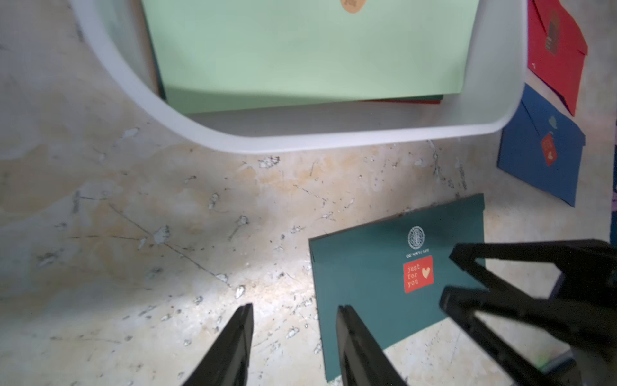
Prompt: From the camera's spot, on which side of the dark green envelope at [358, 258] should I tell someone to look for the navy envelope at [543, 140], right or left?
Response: right

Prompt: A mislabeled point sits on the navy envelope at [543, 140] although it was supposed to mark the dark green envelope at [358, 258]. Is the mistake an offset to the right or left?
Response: right

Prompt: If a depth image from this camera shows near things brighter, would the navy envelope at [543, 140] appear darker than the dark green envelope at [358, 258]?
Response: yes

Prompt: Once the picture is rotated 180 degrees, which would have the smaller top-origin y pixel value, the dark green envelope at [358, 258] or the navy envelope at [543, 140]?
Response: the dark green envelope

